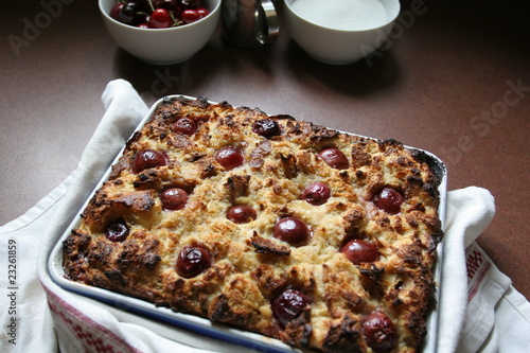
Of the two, pixel (502, 256) and the red cherry @ (360, 251), which one is farther back?
pixel (502, 256)
Depth to pixel (369, 259), please. Measure in inches. Roughly is fine. Just the number.
19
how far apart pixel (502, 256) and the red cherry @ (360, 251)
Measure in inches. Roughly is fine. Just the number.
6
